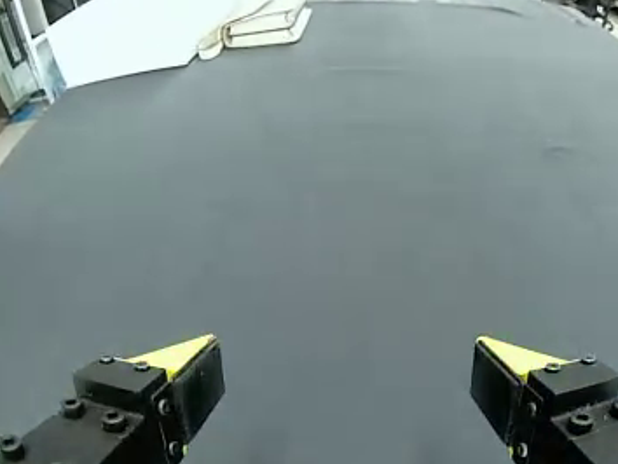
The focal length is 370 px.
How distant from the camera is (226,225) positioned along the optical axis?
1.069ft

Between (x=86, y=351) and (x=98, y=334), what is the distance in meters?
0.019

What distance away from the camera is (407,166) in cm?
35.2

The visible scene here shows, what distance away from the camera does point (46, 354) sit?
25.0cm

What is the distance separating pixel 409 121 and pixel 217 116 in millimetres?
242

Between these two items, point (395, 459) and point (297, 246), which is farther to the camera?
point (297, 246)

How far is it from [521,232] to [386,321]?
14.8cm

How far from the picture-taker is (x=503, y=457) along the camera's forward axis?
6.90 inches

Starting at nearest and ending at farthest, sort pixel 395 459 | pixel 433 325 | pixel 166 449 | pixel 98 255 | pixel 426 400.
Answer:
pixel 166 449 → pixel 395 459 → pixel 426 400 → pixel 433 325 → pixel 98 255

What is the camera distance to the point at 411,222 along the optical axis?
1.004ft

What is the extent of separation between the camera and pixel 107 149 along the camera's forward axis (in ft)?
1.441

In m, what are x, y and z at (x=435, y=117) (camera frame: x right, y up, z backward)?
(0.149, 0.136, -0.406)

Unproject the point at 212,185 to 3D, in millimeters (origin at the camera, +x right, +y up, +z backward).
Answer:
(-99, 46, -364)

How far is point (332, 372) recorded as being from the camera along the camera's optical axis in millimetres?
232

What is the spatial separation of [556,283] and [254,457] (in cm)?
25.8

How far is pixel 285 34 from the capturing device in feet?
1.973

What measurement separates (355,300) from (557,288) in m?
0.165

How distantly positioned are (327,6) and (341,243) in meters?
0.703

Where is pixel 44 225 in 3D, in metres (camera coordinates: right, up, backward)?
(-0.314, 0.004, -0.356)

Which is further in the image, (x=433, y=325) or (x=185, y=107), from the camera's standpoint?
(x=185, y=107)

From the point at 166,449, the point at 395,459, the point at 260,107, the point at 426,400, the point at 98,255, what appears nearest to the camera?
the point at 166,449

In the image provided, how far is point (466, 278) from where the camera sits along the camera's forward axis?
264 mm

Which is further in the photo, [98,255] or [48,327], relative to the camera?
[98,255]
